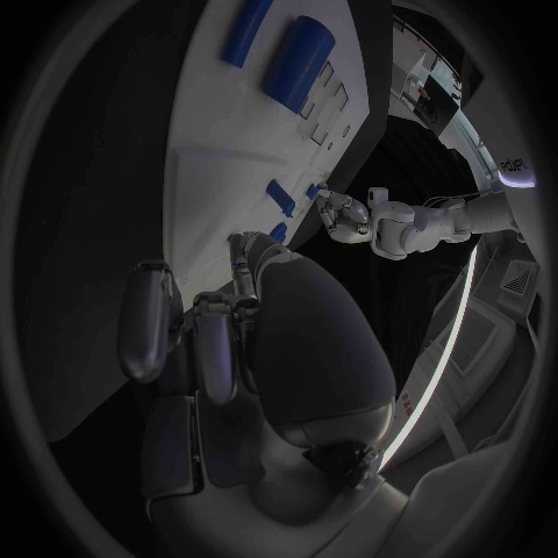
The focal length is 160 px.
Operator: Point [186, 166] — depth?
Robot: 8.6 centimetres
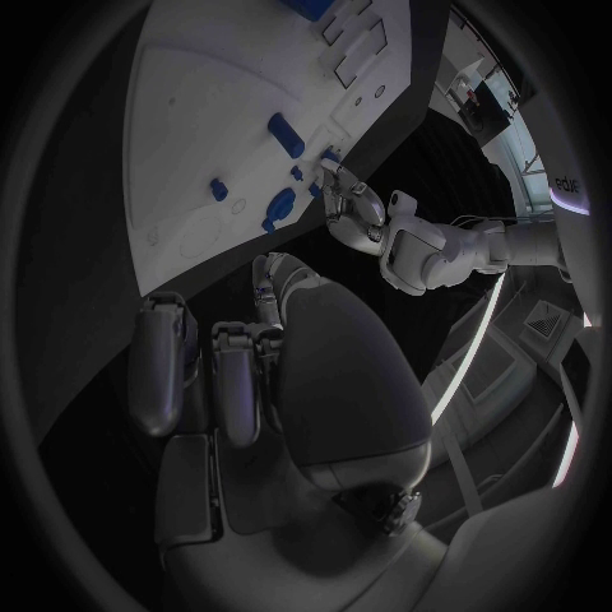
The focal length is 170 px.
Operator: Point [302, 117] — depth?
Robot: 15.2 centimetres
